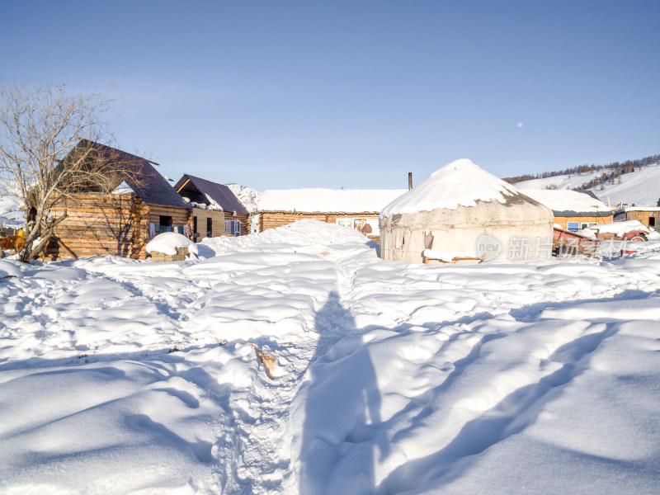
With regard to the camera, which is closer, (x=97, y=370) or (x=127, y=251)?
(x=97, y=370)

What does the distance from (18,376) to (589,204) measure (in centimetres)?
3280

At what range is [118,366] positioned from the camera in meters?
3.36

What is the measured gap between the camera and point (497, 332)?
13.5 ft

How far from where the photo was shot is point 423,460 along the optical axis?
2.16m

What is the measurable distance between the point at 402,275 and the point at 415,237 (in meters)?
3.28

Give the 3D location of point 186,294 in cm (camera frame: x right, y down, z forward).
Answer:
(-314, 102, 704)

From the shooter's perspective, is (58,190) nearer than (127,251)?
Yes

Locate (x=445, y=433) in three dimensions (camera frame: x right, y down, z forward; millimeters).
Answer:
(846, 1359, 2355)

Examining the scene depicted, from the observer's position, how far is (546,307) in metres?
5.54

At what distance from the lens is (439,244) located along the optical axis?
1106cm

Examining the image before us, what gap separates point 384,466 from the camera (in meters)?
2.14

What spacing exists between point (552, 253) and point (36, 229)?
1760 cm

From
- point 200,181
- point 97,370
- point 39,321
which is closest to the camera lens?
point 97,370

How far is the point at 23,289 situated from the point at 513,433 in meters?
8.11

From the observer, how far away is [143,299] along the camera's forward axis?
623 cm

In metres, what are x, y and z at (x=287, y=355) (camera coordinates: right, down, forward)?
(-0.55, 1.39, 4.17)

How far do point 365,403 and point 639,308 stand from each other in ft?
14.0

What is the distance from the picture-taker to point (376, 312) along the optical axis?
563cm

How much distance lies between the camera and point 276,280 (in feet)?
26.8

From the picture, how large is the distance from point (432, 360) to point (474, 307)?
8.27ft

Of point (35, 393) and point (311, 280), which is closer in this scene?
point (35, 393)

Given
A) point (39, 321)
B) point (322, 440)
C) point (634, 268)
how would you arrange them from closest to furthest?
point (322, 440), point (39, 321), point (634, 268)
